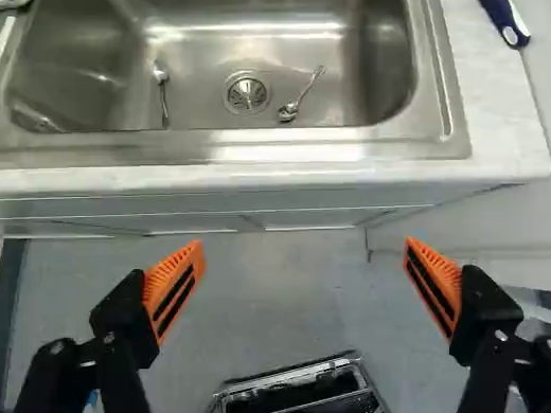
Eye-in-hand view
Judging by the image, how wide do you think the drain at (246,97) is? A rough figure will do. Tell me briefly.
The span of the drain at (246,97) from edge to edge is 10 cm.
